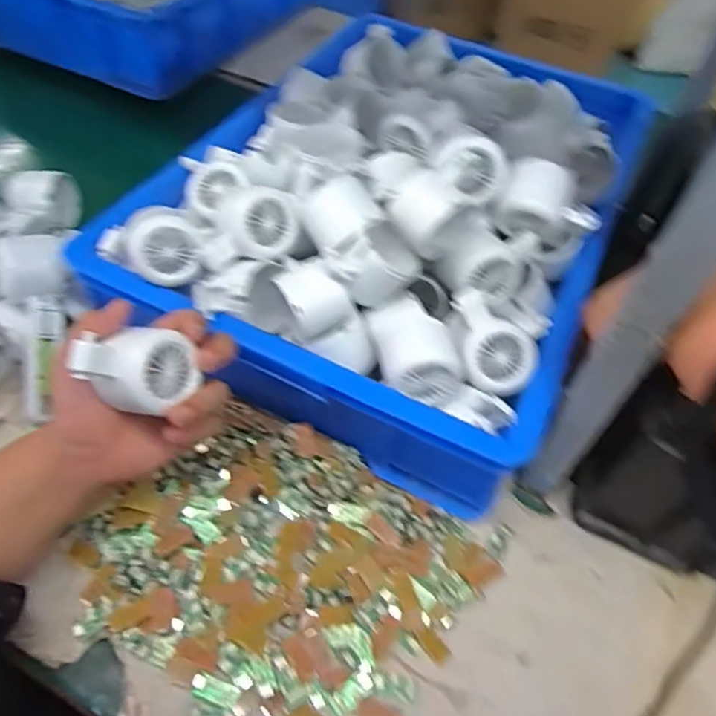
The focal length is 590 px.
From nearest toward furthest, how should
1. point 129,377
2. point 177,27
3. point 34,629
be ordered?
point 129,377
point 34,629
point 177,27

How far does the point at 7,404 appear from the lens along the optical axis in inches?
21.46

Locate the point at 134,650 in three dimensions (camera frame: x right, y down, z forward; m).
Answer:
(-0.160, 0.209, 0.415)

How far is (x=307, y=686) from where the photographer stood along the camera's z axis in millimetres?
409

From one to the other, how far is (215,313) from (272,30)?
84.2 centimetres

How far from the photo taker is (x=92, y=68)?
919mm

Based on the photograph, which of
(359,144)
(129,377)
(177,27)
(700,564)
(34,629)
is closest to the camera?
(129,377)

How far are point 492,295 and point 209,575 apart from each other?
0.32 m

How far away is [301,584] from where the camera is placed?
1.467ft

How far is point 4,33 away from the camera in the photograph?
3.060 ft

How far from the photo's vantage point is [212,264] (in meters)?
0.47

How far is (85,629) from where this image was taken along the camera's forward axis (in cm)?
42.1

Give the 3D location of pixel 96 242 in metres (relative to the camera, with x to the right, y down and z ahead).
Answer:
(-0.220, -0.097, 0.489)

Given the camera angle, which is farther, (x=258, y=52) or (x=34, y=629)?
(x=258, y=52)

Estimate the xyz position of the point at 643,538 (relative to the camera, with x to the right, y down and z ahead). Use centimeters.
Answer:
(23.6, 14.9, 48.6)

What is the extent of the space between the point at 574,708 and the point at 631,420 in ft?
0.68

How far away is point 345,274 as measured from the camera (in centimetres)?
44.9

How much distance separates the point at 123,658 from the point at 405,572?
0.697 feet

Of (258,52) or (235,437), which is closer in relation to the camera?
(235,437)

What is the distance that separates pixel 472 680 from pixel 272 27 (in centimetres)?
109.3

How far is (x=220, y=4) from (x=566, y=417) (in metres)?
0.81

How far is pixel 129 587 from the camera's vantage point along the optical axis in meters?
0.44

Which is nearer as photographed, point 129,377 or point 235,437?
point 129,377
